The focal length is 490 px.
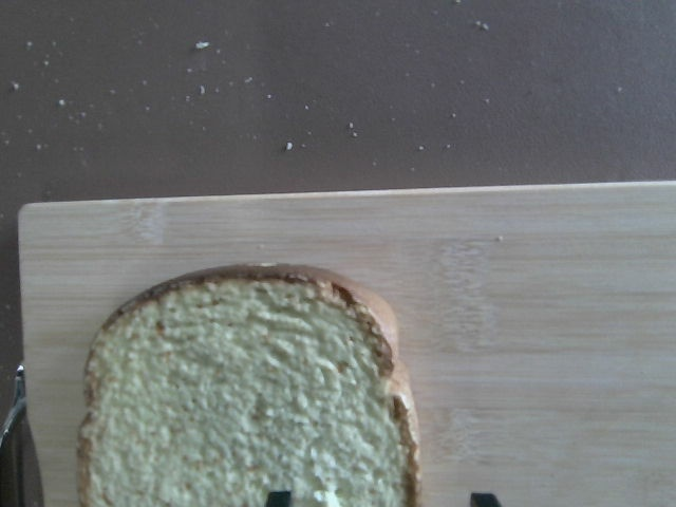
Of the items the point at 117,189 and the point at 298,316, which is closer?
the point at 298,316

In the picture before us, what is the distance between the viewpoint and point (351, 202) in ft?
0.54

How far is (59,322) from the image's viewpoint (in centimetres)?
17.9

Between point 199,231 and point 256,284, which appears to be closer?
point 256,284

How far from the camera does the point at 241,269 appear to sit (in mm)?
153

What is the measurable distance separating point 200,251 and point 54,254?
5.6cm

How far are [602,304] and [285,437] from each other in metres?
0.11

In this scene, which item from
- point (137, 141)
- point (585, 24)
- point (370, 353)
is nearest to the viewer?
point (370, 353)

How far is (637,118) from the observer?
0.17 metres

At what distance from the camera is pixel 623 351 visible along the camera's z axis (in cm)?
15.9

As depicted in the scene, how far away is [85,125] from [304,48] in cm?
9.3

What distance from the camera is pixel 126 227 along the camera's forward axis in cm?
17.5

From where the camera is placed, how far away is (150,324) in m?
0.15

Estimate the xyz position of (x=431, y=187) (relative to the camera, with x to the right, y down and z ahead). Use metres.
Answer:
(0.034, -0.024, 0.179)

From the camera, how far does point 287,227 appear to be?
0.17 metres

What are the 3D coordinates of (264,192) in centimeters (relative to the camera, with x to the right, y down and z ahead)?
(-2.9, -2.3, 18.7)

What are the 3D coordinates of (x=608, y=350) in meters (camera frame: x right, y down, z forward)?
(0.088, 0.032, 0.159)

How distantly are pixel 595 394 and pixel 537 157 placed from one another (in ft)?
0.27

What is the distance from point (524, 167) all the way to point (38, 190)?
7.50 inches

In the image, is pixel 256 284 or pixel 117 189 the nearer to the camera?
pixel 256 284

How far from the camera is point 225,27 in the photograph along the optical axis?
0.612 ft

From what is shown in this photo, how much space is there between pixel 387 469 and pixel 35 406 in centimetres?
13.0

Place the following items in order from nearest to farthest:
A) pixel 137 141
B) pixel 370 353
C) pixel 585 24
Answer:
pixel 370 353, pixel 585 24, pixel 137 141
